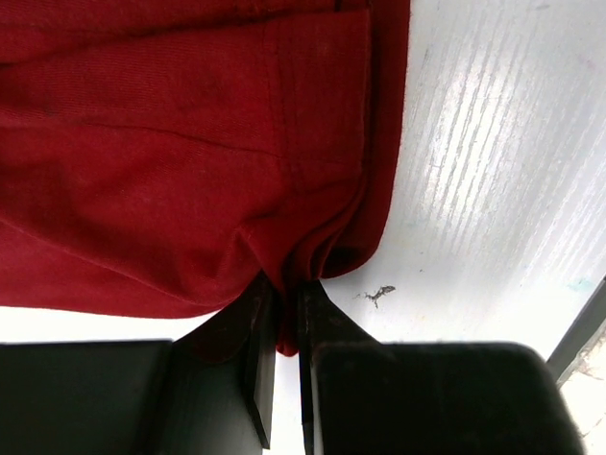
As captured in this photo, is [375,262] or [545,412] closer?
[545,412]

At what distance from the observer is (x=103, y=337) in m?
0.20

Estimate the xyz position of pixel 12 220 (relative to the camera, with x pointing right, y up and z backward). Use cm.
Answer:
(-11.2, 0.3, -14.4)

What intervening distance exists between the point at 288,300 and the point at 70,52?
10.2cm

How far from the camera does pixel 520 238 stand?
121 mm

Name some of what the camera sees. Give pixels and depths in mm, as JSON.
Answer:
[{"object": "dark red shirt", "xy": [158, 140], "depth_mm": 123}]

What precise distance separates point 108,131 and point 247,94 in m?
0.05

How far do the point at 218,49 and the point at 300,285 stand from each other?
73 mm

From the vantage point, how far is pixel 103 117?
12.0 centimetres

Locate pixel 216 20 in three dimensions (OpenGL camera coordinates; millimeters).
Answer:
(-23, 56, -102)

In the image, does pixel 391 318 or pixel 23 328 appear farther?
pixel 23 328

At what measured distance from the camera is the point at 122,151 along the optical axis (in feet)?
0.42

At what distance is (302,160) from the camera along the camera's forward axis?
11.6cm

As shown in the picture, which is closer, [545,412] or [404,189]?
[545,412]

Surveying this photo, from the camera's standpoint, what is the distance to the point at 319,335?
80mm

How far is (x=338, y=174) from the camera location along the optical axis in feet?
0.38

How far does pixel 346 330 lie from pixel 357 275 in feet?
0.20

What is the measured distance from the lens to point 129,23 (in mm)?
104
